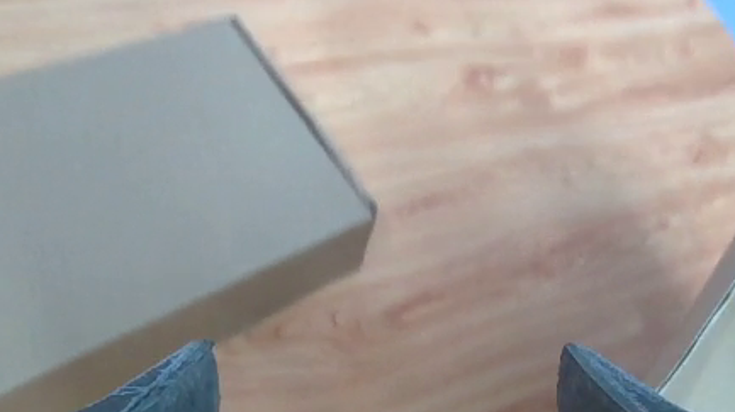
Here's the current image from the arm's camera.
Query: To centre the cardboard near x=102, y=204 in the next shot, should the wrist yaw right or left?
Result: left
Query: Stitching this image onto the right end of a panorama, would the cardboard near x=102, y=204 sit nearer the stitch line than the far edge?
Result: yes
